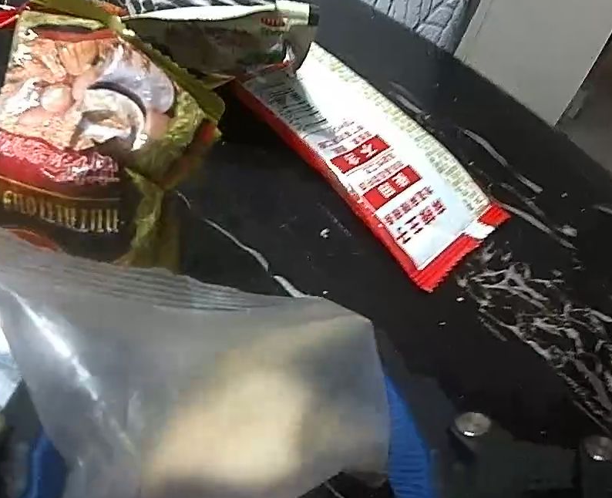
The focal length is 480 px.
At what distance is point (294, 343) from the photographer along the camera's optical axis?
0.321 ft

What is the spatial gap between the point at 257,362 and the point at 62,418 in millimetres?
38

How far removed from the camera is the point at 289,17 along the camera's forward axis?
0.431ft

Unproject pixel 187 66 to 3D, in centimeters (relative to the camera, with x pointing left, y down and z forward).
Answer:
(4.0, -6.3, 15.2)

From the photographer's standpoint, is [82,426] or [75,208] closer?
[82,426]

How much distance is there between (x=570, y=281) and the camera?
0.558ft

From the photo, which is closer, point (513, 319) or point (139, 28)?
point (139, 28)

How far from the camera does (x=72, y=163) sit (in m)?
0.090

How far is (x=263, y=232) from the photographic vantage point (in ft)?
0.496

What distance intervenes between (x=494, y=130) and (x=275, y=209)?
124 millimetres

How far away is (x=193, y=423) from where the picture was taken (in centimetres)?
7.9

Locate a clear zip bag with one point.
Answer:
(195,378)

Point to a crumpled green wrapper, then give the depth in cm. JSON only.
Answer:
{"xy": [227, 32], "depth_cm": 13.7}

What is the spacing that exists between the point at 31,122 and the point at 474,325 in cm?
14.2

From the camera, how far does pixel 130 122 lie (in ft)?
0.311

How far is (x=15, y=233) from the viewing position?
0.095 m

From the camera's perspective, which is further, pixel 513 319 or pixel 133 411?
pixel 513 319

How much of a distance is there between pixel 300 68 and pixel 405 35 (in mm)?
96

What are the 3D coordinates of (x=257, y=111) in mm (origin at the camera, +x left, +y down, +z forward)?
(18, -52, 172)
